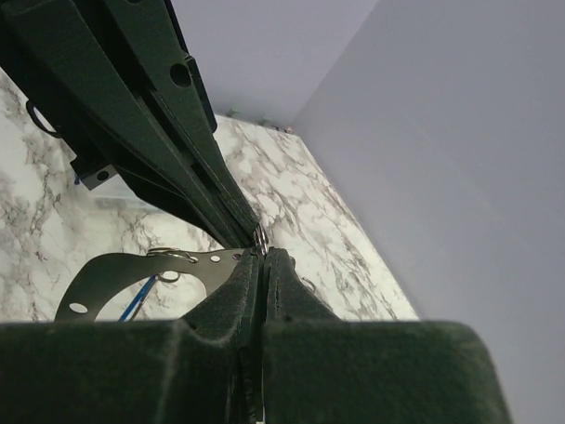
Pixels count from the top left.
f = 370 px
Depth estimate for the point at (394, 175), please. Use m.
The camera is 0.791 meters from the point at (394, 175).
Which is closest to the camera between the point at (385, 112) and the point at (19, 245)?
Looks like the point at (19, 245).
How far off is the point at (259, 212) from whoever took this picture? Use m.
Approximately 0.656 meters.
In this image, which is closer: the point at (28, 68) or the point at (301, 62)?
Looks like the point at (28, 68).
Give the depth of the point at (151, 298) relative to the camera. Use m.
Somewhere near 0.425 meters.
Could you tell me how far apart the point at (394, 175) and the point at (19, 245) really are? Use m.
Straight line: 0.674 meters.
